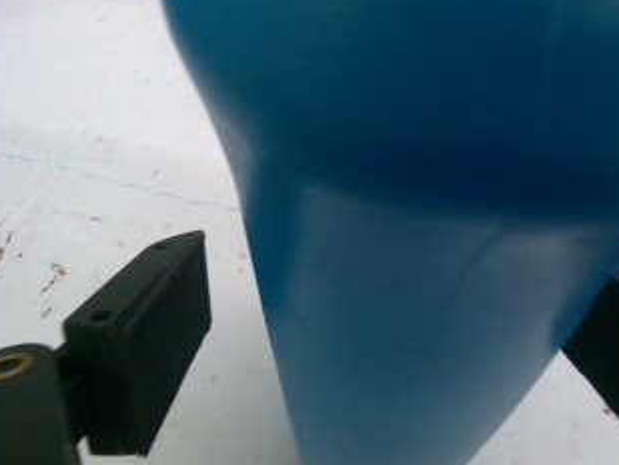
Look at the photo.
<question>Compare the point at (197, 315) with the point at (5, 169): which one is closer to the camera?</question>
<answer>the point at (197, 315)</answer>
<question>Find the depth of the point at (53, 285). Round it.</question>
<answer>8 inches</answer>
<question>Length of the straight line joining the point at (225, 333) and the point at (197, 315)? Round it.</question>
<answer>4 inches</answer>
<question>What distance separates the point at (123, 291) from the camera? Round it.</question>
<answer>3 inches</answer>
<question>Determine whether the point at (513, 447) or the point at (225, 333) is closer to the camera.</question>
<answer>the point at (513, 447)</answer>
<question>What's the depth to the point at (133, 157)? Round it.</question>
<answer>10 inches</answer>
